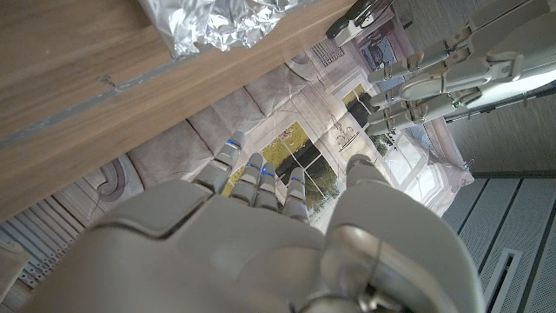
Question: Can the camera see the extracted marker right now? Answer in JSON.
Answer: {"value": false}

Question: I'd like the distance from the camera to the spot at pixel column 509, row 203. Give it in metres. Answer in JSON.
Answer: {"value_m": 1.496}

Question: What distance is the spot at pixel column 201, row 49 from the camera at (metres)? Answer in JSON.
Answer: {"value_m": 0.275}

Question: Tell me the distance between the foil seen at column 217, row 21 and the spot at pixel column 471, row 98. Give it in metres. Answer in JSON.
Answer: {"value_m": 0.266}

